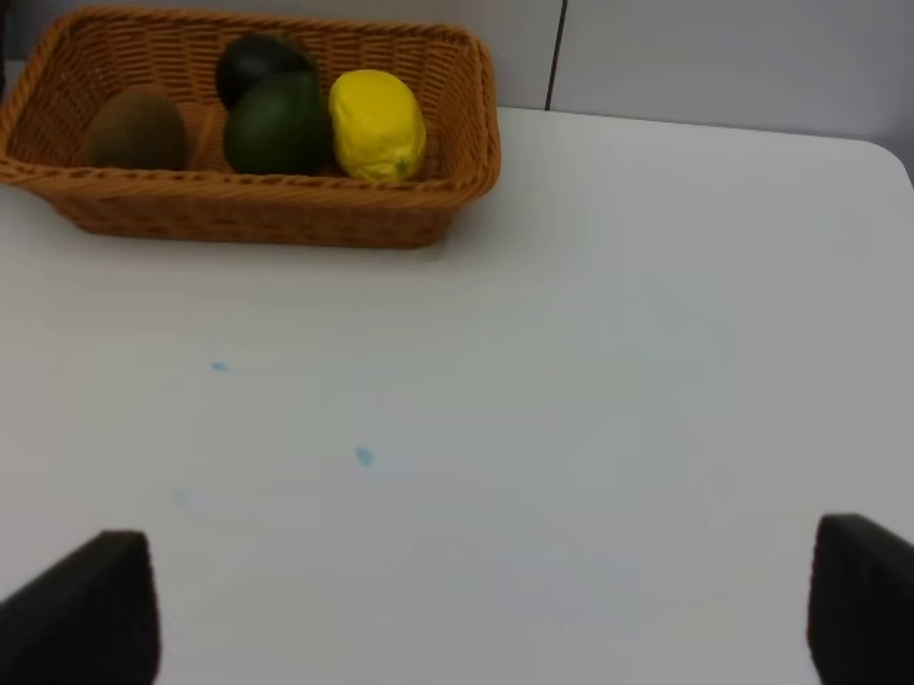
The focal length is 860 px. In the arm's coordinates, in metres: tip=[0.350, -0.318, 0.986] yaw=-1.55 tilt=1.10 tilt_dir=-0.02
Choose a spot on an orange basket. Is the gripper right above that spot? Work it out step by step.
Orange basket: at (243, 207)
Where the gripper would land: below the picture
Gap right in the picture ≈ -0.110 m
Gap up in the picture ≈ 0.343 m
Picture right, in the arm's axes = (cos(yaw), sin(yaw)) = (cos(-1.55), sin(-1.55)) = (0.021, -1.000)
Picture up, in the arm's axes = (-sin(yaw), cos(yaw)) = (1.000, 0.021)
Move = gap right × picture right + gap up × picture up = -0.110 × (0.021, -1.000) + 0.343 × (1.000, 0.021) = (0.341, 0.117) m
Target = tip + move = (0.350, -0.318) + (0.341, 0.117) = (0.691, -0.201) m
Distance to move = √(0.341² + 0.117²) = 0.361 m
Lined up (within 0.02 m)? 0.361 ≥ 0.02, so no
